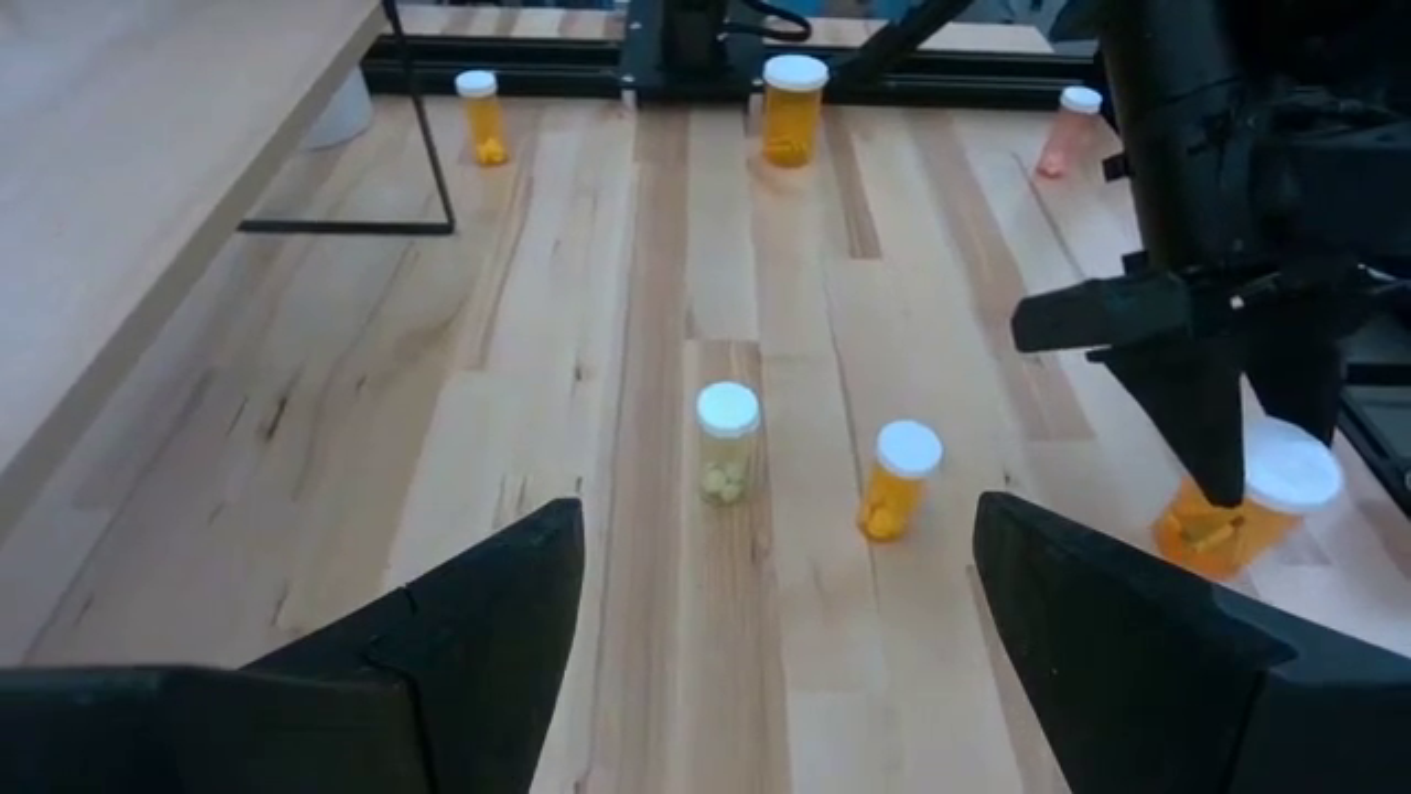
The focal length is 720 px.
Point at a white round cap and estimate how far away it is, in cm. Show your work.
Position in the image: (728, 404)
Endpoints: (697, 410), (759, 410)
Apparent span = 759 − 697 = 62 px
Actual span ≈ 2.6 cm
Distance = focal length × actual span ÷ apparent span = 720 × 2.6 ÷ 62 = 30.2 cm
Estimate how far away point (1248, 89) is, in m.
0.24
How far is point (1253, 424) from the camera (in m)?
0.30
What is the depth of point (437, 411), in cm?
37.8
